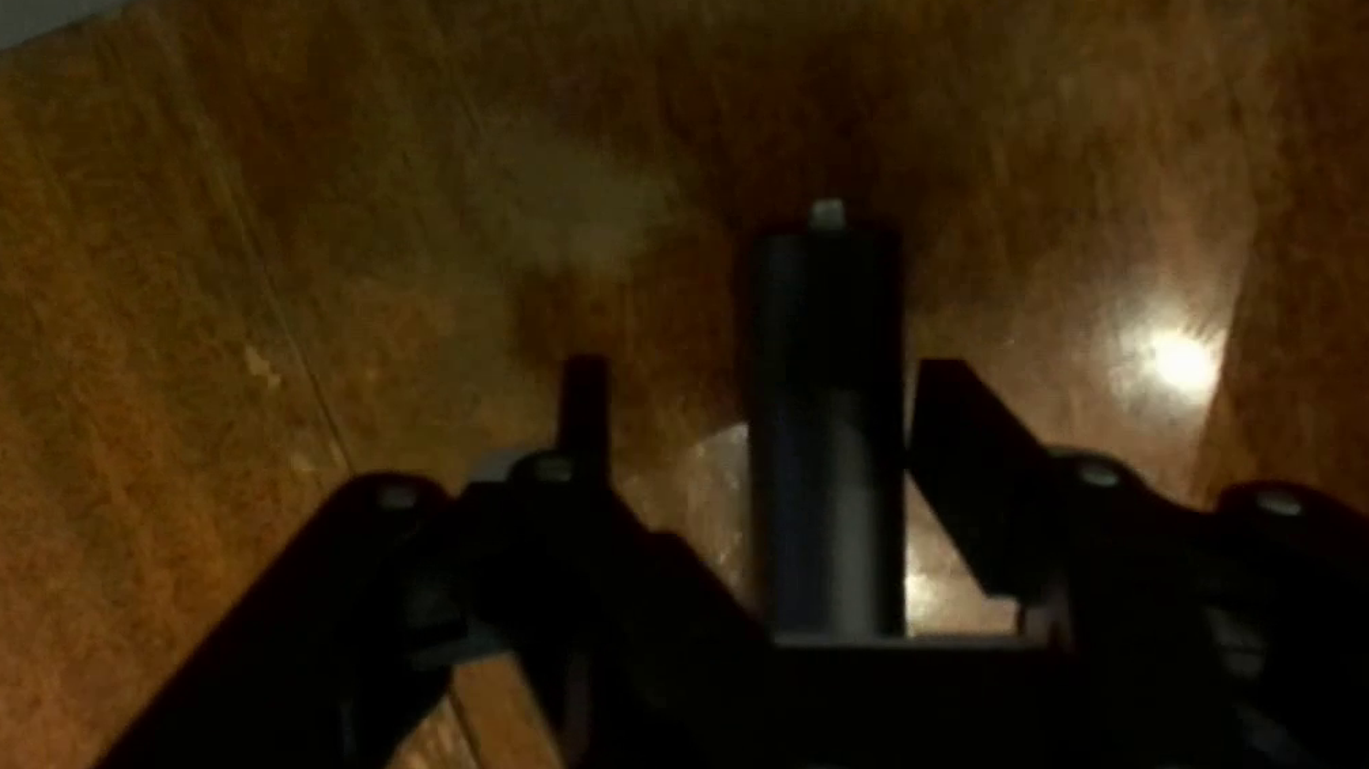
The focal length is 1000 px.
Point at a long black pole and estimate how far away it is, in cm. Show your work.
Location: (827, 428)
Endpoints: (748, 421), (904, 421)
Span in pixels = 904 - 748 = 156 px
Physical span ≈ 2.5 cm
Distance = focal length · physical span / span in pixels = 1000 · 2.5 / 156 = 16.0 cm
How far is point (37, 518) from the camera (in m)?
0.206
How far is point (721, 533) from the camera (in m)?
0.195
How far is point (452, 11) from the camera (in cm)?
17.8
